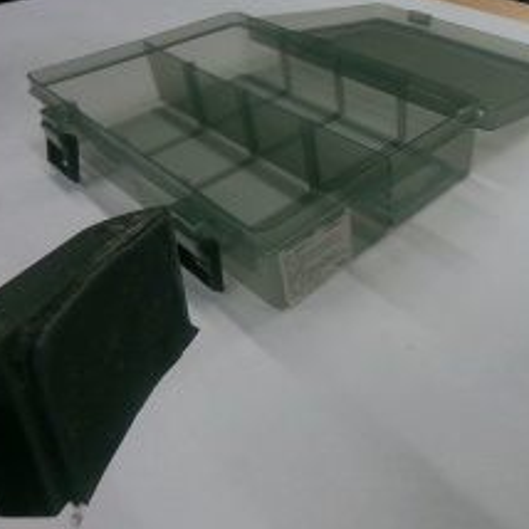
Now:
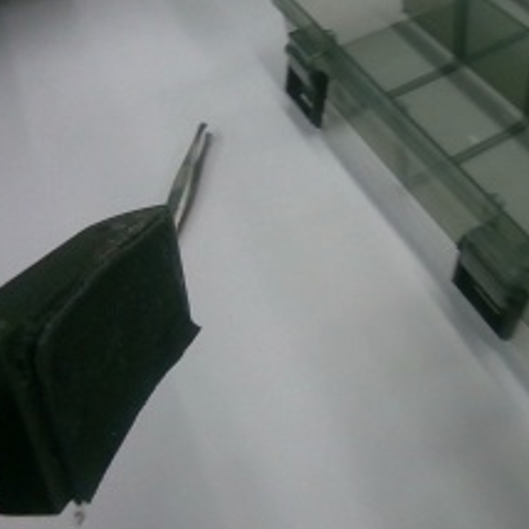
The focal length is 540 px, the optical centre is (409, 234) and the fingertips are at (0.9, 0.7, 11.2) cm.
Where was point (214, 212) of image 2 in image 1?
out of view
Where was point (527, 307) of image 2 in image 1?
[221, 256]
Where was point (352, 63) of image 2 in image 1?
[96, 124]
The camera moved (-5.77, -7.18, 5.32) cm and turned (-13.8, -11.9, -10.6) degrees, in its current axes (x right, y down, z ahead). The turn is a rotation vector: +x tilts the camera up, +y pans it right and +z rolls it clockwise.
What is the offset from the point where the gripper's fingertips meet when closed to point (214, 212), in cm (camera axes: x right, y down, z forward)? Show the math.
Same point in image 1: out of view, so can't triangulate
Depth ~ 20.5 cm
Right of the camera = (x - centre x) * depth / focal length = (214 - 409) * 20.5 / 540 = -7.4 cm
Down from the camera = (y - centre y) * depth / focal length = (212 - 234) * 20.5 / 540 = -0.8 cm
Offset = (right, down, depth) - fingertips = (-7.4, -0.8, 20.5) - (0.9, 0.7, 11.2) = (-8.3, -1.5, 9.3) cm
Would closing now pinch that exact spot? no
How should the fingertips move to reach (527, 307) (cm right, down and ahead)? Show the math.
Same point in image 1: (221, 256)
Lens distortion: small
Corrected for the turn = (221, 256) rotated by (13.8, 11.9, 10.6) degrees = (348, 103)
Disparity in y = 103 - 307 = -204 px
Pixels from centre = 103 - 234 = -131 px
Depth = (focal length * move down - pixels from centre * move ahead) / disparity = (540 * (-7.18) - (-131) * 5.32) / (-204) = (-3877.2 - (-696.92)) / (-204) = -3180.28 / (-204) = 15.6 cm
Right of the camera = (x - centre x) * depth / focal length = (527 - 409) * 15.6 / 540 = 3.4 cm
Down from the camera = (y - centre y) * depth / focal length = (307 - 234) * 15.6 / 540 = 2.1 cm
Offset = (right, down, depth) - fingertips = (3.4, 2.1, 15.6) - (0.9, 0.7, 11.2) = (2.5, 1.4, 4.4) cm
Would closing now pinch that exact spot? no
